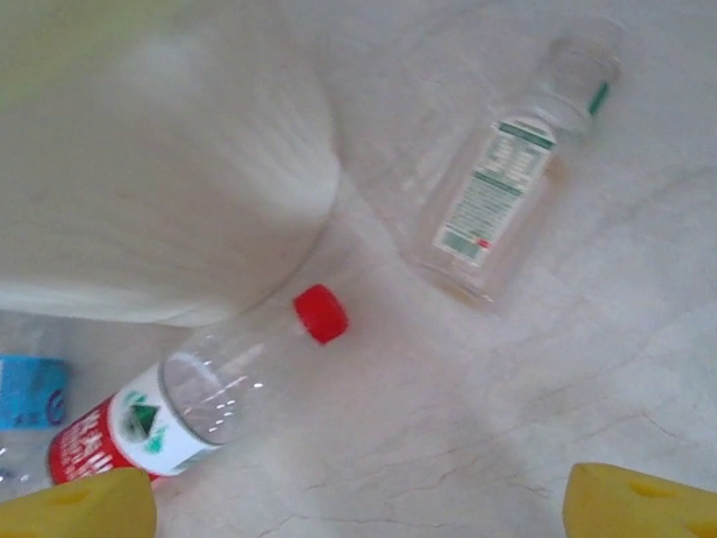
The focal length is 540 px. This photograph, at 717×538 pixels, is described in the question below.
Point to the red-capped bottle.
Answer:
(207,387)

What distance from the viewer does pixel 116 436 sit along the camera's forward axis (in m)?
0.29

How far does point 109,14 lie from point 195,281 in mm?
152

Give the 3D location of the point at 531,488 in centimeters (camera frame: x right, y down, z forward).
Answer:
(9.1, 11.6, 27.8)

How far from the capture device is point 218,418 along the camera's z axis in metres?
0.30

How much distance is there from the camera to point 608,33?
1.064ft

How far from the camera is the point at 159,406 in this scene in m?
0.29

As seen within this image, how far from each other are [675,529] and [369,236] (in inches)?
11.08

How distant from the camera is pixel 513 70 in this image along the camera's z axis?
33.7cm

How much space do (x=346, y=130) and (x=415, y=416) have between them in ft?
0.63

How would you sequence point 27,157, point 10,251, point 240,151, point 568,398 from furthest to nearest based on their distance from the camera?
1. point 568,398
2. point 240,151
3. point 10,251
4. point 27,157

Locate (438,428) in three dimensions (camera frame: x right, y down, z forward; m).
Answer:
(0.045, 0.090, 0.300)

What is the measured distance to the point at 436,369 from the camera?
308mm

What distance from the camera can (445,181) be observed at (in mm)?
275

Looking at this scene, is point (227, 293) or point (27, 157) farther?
point (227, 293)

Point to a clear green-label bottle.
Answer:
(505,190)

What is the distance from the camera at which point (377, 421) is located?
311 mm

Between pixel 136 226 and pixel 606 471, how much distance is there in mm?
190

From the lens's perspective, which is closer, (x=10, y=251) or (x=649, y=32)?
(x=10, y=251)
